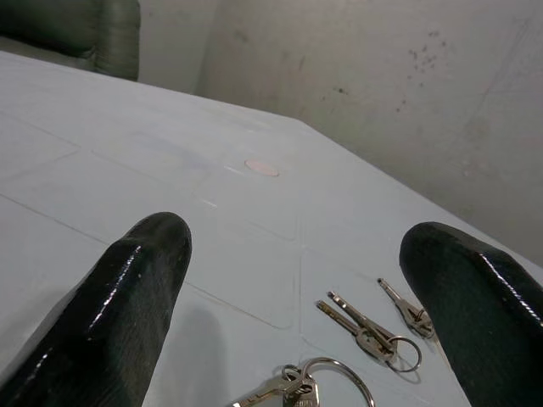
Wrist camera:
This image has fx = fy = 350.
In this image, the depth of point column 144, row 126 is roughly 47.1 cm.
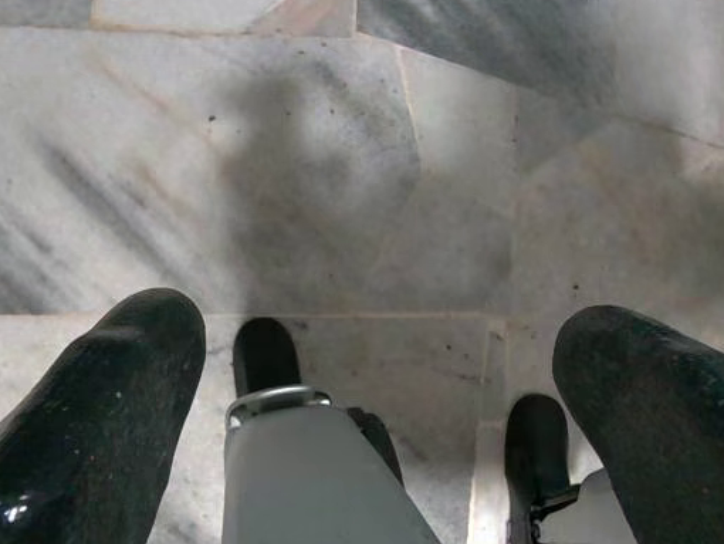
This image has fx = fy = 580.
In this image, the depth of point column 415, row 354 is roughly 65.3 cm.
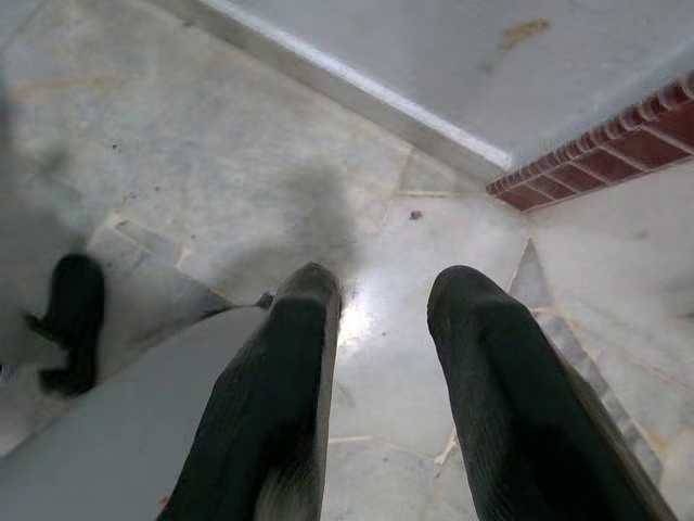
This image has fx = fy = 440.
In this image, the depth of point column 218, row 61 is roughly 65.3 cm.
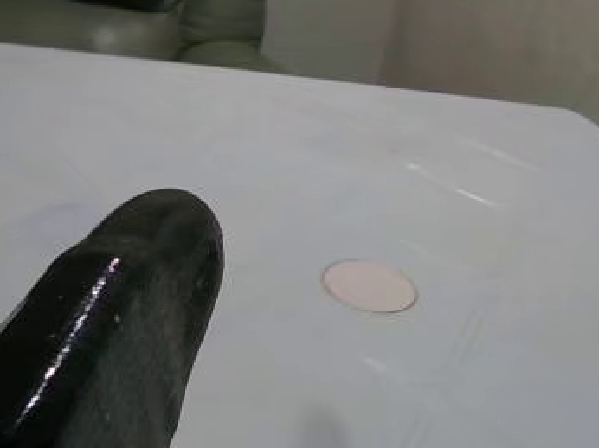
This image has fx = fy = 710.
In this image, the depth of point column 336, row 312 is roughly 35.0 cm.
